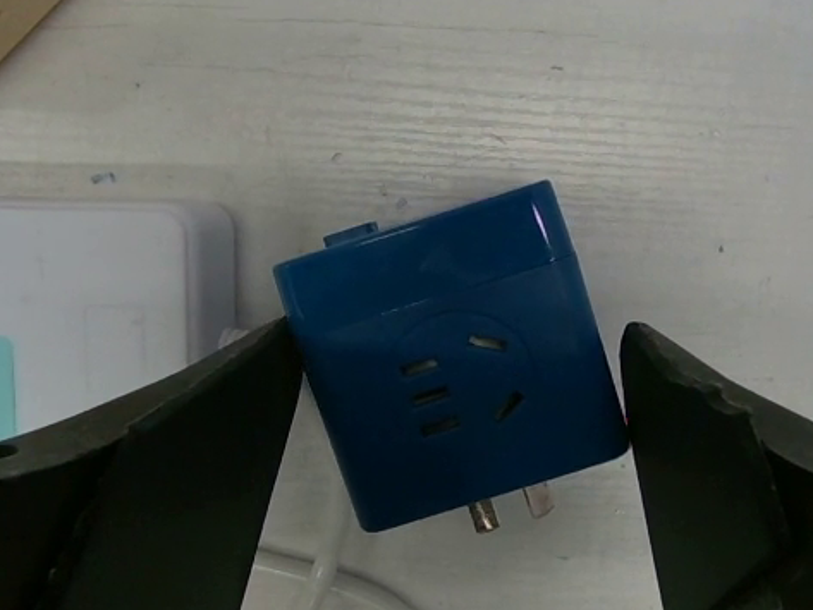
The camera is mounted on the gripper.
Input: Relative to the plug at (447, 334), where is the white power strip at (73, 303) along the camera's left/right, up/down and forward/back axes?
Output: left: 9.1 cm, then up: 0.4 cm, then forward: 2.7 cm
Input: Would the plug be too wide to fit between fingers spread 9.3 cm apart?
Output: no
